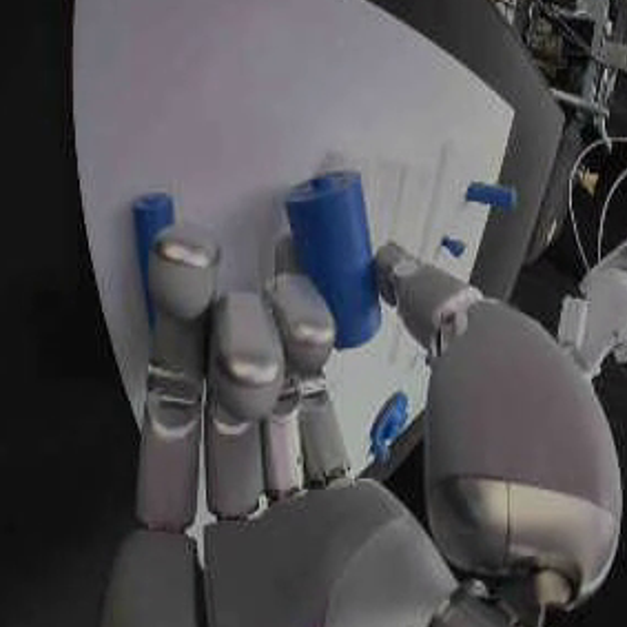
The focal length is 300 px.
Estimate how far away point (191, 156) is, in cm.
10.1
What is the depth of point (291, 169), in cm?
13.7
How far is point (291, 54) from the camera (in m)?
0.112
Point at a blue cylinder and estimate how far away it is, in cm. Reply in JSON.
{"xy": [326, 213], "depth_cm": 11.2}
